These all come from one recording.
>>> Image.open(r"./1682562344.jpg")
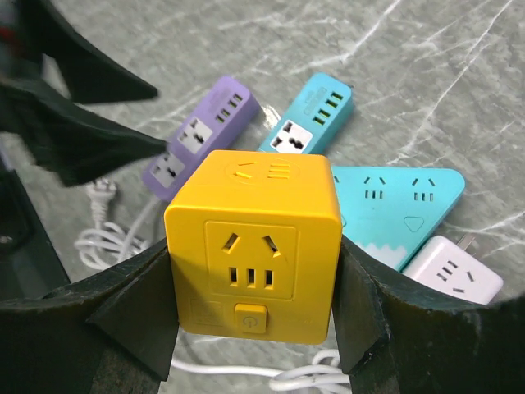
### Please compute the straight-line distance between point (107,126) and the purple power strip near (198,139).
5.3 inches

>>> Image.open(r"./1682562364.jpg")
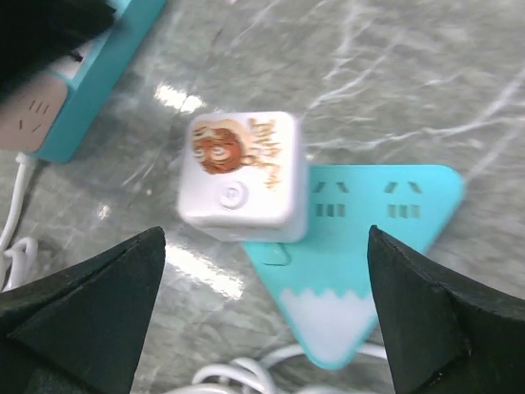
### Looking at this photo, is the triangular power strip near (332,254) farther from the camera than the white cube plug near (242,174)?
yes

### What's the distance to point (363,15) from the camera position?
10.1 inches

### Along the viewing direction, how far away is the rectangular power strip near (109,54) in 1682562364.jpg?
10.8 inches

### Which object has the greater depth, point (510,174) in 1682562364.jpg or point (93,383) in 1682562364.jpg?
point (510,174) in 1682562364.jpg

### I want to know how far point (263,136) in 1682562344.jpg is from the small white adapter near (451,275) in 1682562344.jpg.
9.2 inches

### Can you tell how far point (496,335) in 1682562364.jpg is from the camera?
2.3 inches

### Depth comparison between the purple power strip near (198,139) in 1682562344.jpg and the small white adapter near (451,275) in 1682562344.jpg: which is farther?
the purple power strip

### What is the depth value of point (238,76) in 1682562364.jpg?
10.8 inches

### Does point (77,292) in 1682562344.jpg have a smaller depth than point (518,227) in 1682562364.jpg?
yes

